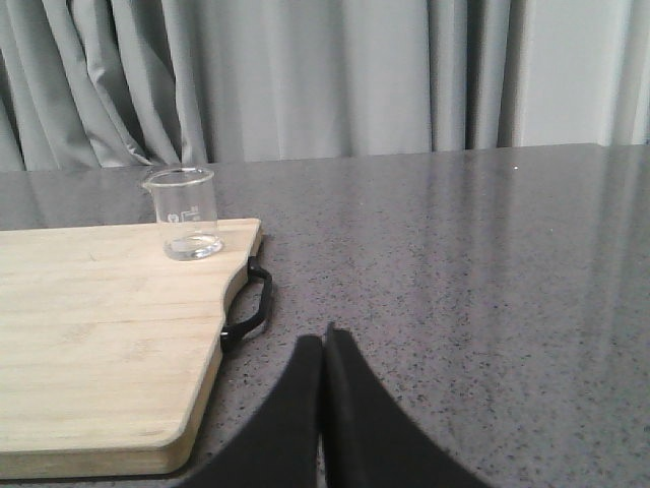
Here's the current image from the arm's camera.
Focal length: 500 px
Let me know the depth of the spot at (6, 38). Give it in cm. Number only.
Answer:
70.5
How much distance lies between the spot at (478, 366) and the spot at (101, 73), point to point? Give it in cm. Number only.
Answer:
65.9
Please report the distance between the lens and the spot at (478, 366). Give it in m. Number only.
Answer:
0.270
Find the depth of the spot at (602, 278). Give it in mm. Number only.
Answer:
356
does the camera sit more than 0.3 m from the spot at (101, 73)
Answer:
Yep.
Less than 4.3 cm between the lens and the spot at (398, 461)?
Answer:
Nope.
